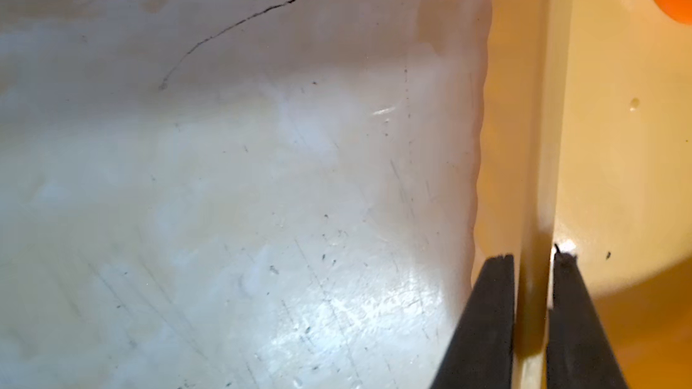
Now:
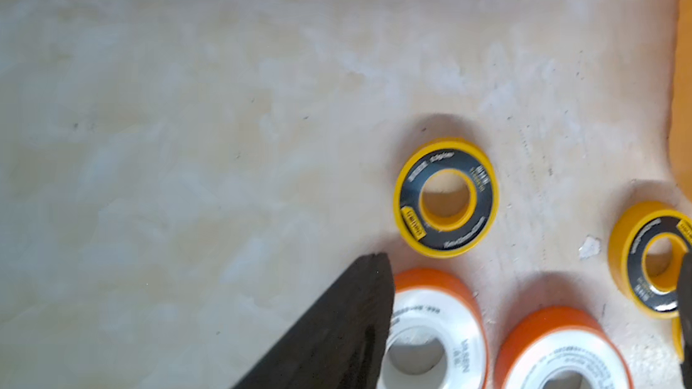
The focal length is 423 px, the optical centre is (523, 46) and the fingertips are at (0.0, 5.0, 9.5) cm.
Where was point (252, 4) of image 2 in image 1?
out of view
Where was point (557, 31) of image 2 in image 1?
[265, 195]
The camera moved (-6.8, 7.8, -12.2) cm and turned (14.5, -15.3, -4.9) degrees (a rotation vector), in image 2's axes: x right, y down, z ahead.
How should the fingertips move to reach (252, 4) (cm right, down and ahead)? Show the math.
In image 1: out of view, so can't triangulate
Estimated depth ≈ 22.3 cm
Right of the camera = (x - centre x) · depth / focal length = (252 - 523) · 22.3 / 423 = -14.3 cm
Down from the camera = (y - centre y) · depth / focal length = (4 - 46) · 22.3 / 423 = -2.2 cm
From the fingertips = (right, down, depth) - fingertips = (-14.3, -2.2, 22.3) - (0.0, 5.0, 9.5) = (-14.3, -7.2, 12.8) cm
Between the fingers? no
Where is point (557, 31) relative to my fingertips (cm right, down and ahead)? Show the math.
In image 1: (265, 195)
Lens distortion: small
Corrected for the turn = (265, 195) rotated by (-14.5, 15.3, 4.9) degrees = (366, 282)
Shift in y = 282 - 31 = 251 px
Pixels from centre = 282 - 46 = 236 px
Depth = (focal length · move down - pixels from centre · move ahead) / shift = (423 · 7.8 - 236 · (-12.2)) / 251 = (3299.4 - (-2879.2)) / 251 = 6178.6 / 251 = 24.6 cm
Right of the camera = (x - centre x) · depth / focal length = (557 - 523) · 24.6 / 423 = 2.0 cm
Down from the camera = (y - centre y) · depth / focal length = (31 - 46) · 24.6 / 423 = -0.9 cm
From the fingertips = (right, down, depth) - fingertips = (2.0, -0.9, 24.6) - (0.0, 5.0, 9.5) = (2.0, -5.9, 15.1) cm
Between the fingers? no
